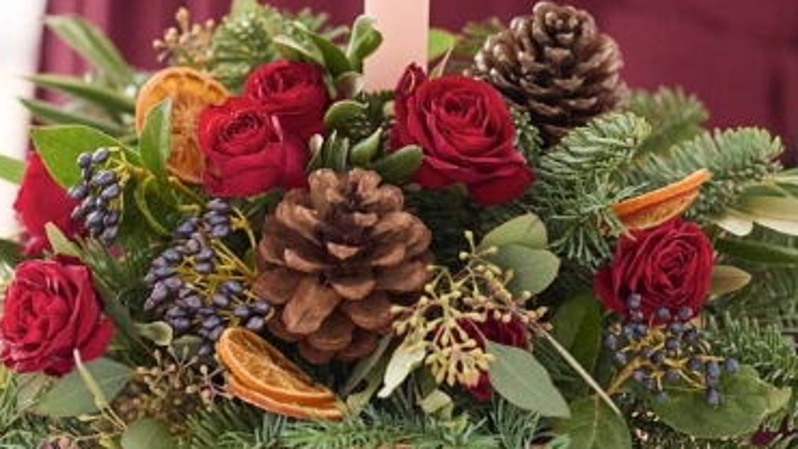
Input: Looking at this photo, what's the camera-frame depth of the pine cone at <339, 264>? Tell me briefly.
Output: 81.8 centimeters from the camera.
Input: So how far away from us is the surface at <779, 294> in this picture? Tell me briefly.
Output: Estimated at 90.2 centimeters.
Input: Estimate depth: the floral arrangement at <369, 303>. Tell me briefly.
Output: That's 81.5 centimeters.
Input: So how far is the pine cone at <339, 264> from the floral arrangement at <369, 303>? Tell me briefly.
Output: Roughly 1.6 centimeters in a straight line.
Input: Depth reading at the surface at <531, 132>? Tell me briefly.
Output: It's 86.5 centimeters away.
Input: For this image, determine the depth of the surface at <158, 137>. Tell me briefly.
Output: 85.5 centimeters or so.
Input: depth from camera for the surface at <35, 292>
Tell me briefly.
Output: It's roughly 81.7 centimeters from the lens.
